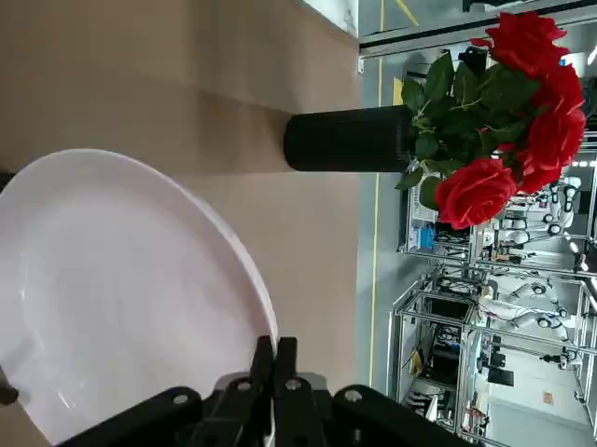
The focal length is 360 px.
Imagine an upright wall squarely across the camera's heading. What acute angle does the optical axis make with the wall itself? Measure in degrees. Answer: ~58 degrees.
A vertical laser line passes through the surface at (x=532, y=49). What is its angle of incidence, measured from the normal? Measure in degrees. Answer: ~73 degrees.
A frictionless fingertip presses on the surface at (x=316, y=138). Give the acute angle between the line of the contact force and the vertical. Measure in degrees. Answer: ~90 degrees.
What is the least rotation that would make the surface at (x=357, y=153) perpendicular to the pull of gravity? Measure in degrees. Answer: ~88 degrees.
